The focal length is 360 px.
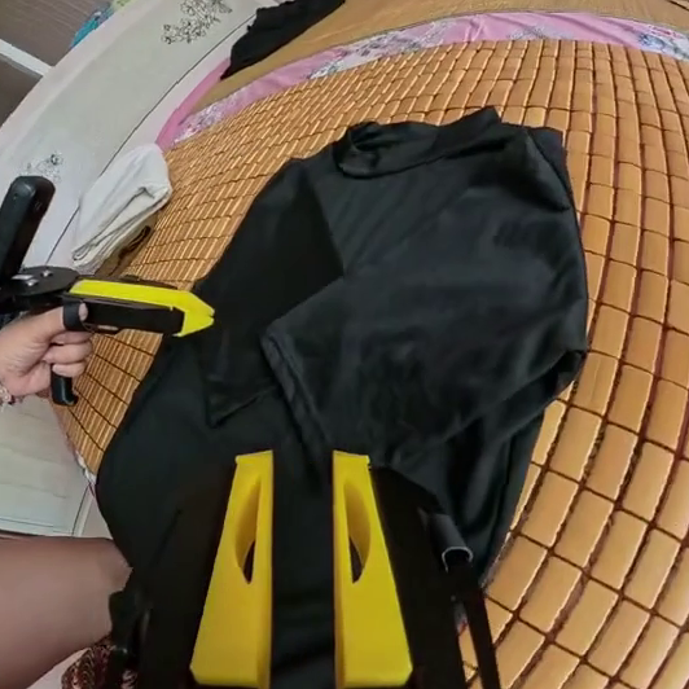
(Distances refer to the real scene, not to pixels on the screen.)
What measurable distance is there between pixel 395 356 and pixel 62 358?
0.271 m

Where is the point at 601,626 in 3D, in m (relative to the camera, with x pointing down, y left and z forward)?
(0.146, -0.160, 0.141)

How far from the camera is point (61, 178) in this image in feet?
3.669

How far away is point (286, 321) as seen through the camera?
0.366 m

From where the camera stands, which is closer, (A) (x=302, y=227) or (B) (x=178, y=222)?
(A) (x=302, y=227)

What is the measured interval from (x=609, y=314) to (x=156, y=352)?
0.533 metres

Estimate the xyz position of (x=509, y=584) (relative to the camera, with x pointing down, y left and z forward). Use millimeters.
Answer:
(138, -107, 180)

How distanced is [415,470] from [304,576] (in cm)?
11.6

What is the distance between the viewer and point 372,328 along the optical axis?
0.313 metres

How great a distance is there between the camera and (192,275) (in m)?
0.570

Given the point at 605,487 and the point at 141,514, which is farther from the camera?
the point at 141,514

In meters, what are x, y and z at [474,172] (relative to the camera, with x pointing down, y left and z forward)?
(-0.183, -0.133, 0.361)

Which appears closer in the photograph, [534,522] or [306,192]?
[534,522]

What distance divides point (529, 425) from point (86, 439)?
2.224 ft

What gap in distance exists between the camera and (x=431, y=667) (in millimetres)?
46

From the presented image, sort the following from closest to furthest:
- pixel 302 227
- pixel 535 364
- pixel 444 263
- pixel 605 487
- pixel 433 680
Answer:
1. pixel 433 680
2. pixel 605 487
3. pixel 535 364
4. pixel 444 263
5. pixel 302 227

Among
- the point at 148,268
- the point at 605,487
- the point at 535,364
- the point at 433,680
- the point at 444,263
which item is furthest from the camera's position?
the point at 148,268

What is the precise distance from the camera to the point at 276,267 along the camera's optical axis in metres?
0.441

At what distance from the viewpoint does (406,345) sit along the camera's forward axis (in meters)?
0.290

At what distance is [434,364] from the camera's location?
0.268 metres

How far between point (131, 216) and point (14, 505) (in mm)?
1555

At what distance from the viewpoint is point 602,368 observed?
21.9cm

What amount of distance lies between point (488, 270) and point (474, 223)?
0.063 metres
